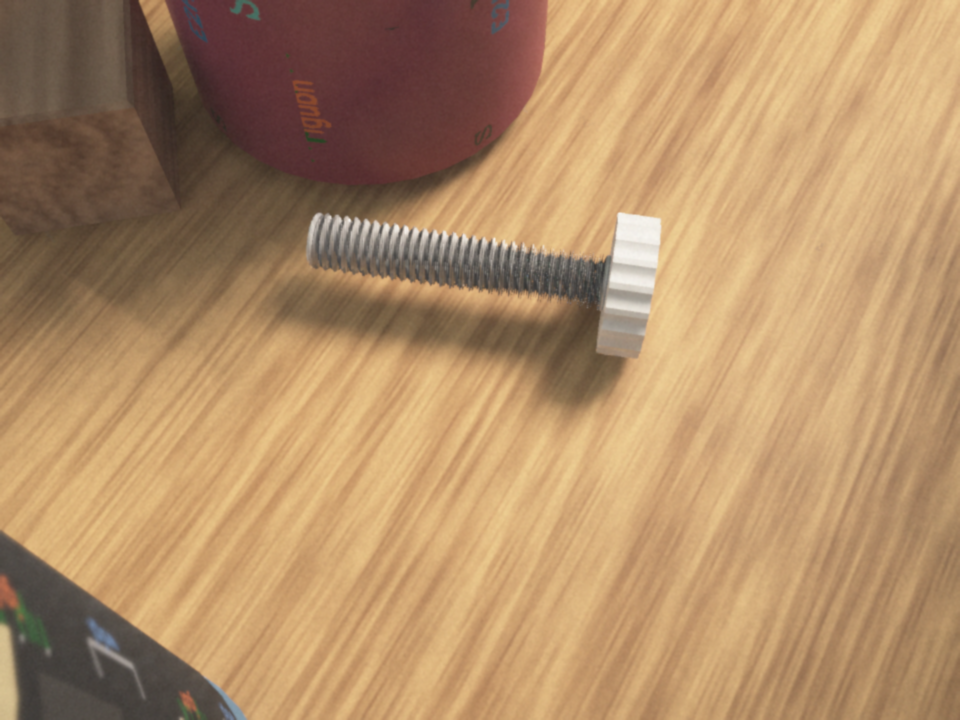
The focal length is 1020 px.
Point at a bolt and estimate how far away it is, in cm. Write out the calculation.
Pixel: (506, 268)
Edge pixels: (308, 237), (653, 289)
Size in the image = √((653 - 308)² + (289 - 237)²) = 349 px
Real size ≈ 7.0 cm
Depth = focal length × real size / size in the image = 1020 × 7.0 / 349 = 20.5 cm
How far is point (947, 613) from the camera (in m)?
0.19
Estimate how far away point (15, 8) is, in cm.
21.2
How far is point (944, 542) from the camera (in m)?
0.20
